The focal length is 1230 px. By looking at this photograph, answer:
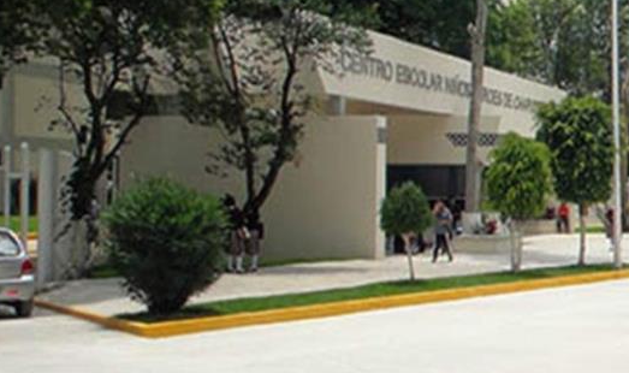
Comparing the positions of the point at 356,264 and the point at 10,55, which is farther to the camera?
the point at 356,264

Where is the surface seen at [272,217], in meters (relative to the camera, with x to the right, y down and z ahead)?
(-1.18, 0.86, 34.47)

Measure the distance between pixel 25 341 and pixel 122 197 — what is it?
313cm

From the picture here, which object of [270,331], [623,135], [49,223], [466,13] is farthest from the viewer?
[466,13]

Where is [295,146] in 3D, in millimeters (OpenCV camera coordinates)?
(-488, -1021, 31236)

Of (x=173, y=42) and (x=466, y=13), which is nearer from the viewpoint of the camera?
(x=173, y=42)

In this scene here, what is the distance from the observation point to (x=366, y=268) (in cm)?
2968

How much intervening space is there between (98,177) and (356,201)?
8.07 metres

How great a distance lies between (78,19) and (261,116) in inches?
309

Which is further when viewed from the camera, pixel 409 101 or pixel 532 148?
pixel 409 101

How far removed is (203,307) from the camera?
19692 millimetres

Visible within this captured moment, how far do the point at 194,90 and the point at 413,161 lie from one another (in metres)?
15.0

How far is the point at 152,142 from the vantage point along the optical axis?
3592cm

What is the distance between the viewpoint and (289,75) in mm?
30720

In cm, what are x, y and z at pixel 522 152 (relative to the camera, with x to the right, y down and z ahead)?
(492, -81, 2914)

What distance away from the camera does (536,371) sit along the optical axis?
13182 millimetres

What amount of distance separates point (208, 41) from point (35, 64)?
20641mm

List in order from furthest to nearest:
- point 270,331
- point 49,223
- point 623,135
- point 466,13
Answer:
point 466,13, point 623,135, point 49,223, point 270,331

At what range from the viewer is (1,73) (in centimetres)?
2745

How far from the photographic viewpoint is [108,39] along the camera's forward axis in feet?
84.9

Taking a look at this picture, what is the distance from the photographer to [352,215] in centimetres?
3334

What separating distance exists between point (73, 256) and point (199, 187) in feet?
29.5

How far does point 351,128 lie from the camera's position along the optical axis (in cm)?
3344
